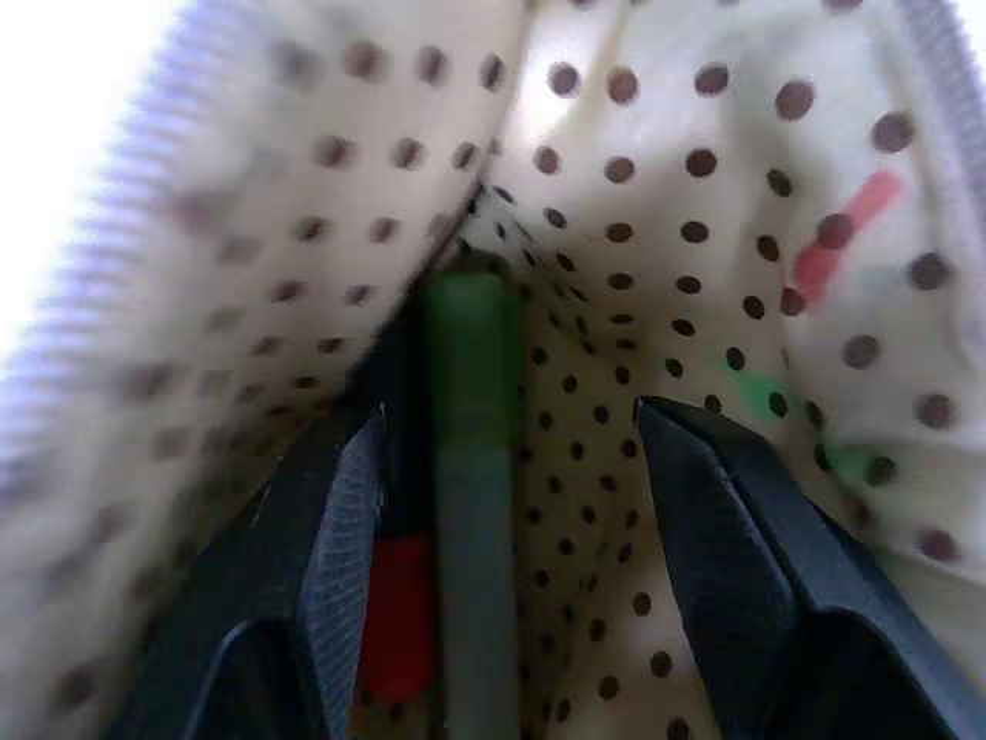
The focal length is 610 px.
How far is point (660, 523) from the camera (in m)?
0.098
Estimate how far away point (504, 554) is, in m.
0.118
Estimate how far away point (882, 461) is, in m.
0.070
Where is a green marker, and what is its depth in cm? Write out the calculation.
Pixel: (472, 463)
Edge pixels: (437, 507), (512, 507)
Span in pixels = 512 - 437 = 75 px
Physical span ~ 1.5 cm
Depth = focal length * physical span / span in pixels = 610 * 1.5 / 75 = 12.2 cm
